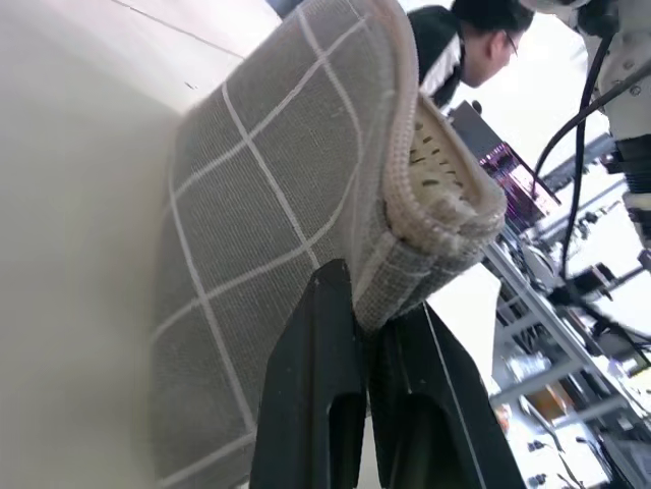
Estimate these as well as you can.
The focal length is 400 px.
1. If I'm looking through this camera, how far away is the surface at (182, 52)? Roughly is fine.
0.31 m
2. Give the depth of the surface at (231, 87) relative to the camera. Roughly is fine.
0.19 m
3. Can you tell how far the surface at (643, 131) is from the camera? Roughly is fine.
0.25 m
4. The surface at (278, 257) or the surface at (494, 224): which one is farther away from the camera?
The surface at (278, 257)
